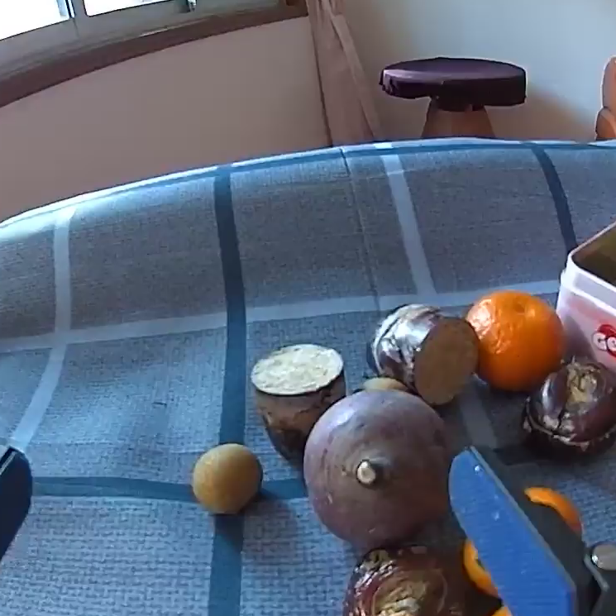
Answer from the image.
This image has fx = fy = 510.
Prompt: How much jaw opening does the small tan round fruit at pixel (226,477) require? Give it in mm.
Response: 27 millimetres.

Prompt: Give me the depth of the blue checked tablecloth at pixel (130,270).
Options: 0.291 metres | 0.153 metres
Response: 0.291 metres

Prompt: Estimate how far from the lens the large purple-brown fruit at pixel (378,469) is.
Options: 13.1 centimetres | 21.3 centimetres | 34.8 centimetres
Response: 13.1 centimetres

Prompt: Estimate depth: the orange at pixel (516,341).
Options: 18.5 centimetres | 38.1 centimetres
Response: 18.5 centimetres

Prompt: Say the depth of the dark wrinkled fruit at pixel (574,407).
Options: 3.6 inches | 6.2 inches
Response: 6.2 inches

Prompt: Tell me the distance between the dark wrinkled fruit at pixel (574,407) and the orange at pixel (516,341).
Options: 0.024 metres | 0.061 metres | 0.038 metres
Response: 0.038 metres

